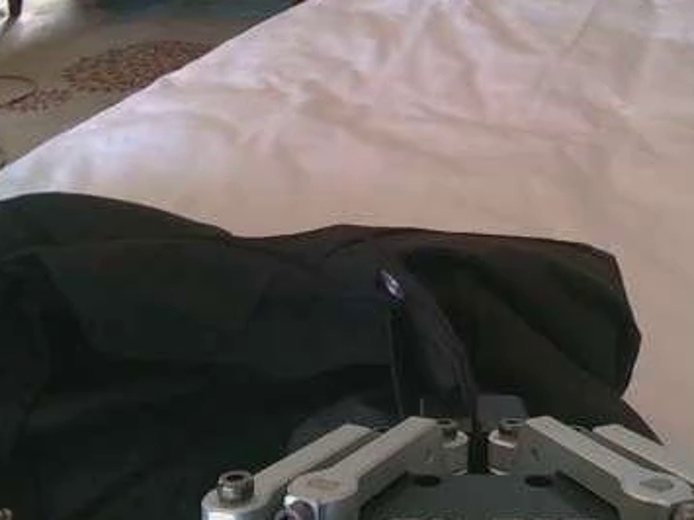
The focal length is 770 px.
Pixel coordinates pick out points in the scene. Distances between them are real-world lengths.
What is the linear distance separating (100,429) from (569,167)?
390mm

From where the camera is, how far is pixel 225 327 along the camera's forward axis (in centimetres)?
32.2

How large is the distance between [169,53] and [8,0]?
47.37 inches

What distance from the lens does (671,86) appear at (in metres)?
0.714

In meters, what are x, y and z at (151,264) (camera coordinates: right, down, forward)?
(-0.079, 0.002, 0.323)

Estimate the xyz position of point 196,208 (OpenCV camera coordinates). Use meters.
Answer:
(-0.108, -0.038, 0.573)

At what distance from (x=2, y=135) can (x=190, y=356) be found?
7.793 feet

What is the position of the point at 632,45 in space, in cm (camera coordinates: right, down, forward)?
(32.2, -24.2, 82.6)

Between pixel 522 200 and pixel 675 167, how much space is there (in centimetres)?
13.5

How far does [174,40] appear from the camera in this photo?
10.470 feet

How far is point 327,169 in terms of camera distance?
604 millimetres

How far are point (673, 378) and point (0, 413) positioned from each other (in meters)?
0.330

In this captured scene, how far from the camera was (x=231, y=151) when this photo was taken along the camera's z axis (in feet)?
2.085

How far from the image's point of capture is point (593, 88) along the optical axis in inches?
28.31

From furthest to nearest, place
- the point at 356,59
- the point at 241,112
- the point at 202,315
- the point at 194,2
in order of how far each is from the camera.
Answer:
1. the point at 194,2
2. the point at 356,59
3. the point at 241,112
4. the point at 202,315

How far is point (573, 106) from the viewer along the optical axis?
2.243ft

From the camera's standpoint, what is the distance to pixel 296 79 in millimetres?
790

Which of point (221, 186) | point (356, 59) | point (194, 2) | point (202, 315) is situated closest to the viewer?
point (202, 315)

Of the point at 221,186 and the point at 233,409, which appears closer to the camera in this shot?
the point at 233,409

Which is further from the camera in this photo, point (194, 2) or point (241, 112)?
point (194, 2)

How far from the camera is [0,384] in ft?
1.202

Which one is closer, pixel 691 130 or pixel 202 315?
pixel 202 315

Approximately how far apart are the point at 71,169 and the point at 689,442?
0.524 meters
